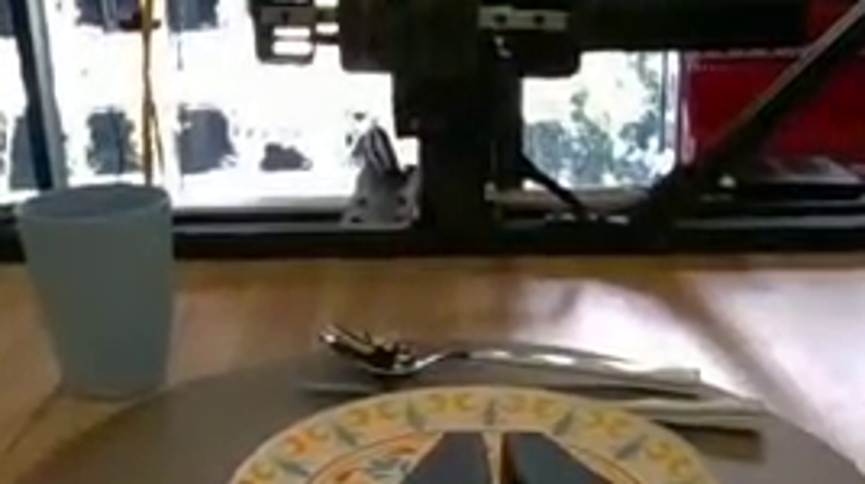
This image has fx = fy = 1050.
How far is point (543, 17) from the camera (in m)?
0.588
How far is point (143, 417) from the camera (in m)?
0.537
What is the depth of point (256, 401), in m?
0.552
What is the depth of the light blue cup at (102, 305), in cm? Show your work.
Actual size ≈ 11.5 cm
Opposite edges: (91, 189), (112, 398)
Apparent size = √((112 − 91)² + (398 − 189)²) = 210 px
Distance = focal length × actual size / apparent size = 1050 × 11.5 / 210 = 57.5 cm
